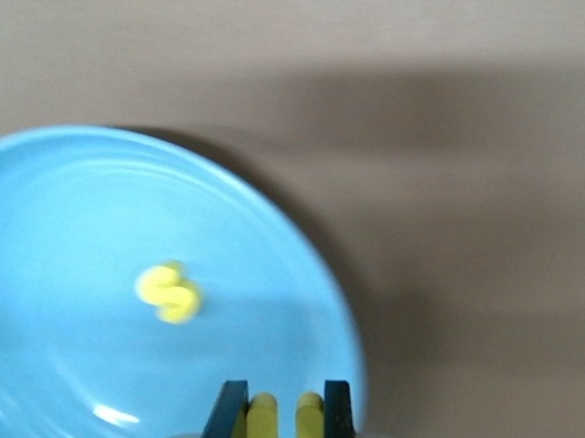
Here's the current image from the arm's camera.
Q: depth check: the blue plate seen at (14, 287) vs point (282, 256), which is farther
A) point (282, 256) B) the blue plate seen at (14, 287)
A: B
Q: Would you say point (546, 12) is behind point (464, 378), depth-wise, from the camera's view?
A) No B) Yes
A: A
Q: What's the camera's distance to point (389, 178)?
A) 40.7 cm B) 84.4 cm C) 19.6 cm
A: C
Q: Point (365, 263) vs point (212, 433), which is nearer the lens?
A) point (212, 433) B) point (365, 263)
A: A
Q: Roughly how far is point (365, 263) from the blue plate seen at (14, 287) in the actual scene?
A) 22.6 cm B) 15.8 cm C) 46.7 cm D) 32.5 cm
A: B
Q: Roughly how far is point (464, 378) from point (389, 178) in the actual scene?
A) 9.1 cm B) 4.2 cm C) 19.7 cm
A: A
